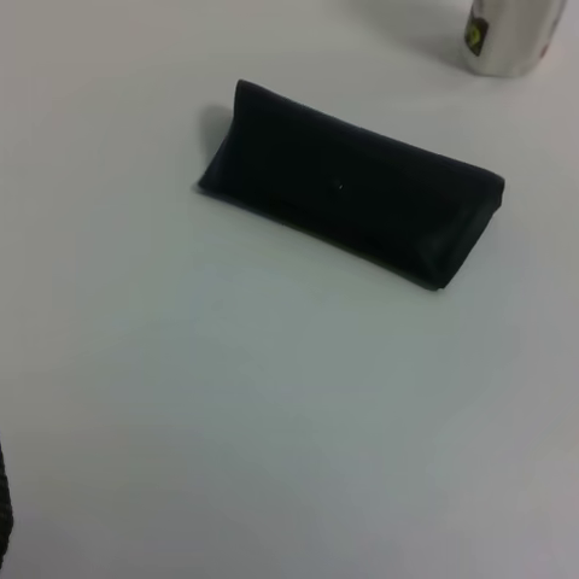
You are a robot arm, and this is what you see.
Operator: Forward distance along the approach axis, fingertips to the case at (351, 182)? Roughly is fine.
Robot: Roughly 29 centimeters.
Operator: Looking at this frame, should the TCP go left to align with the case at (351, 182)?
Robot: No.
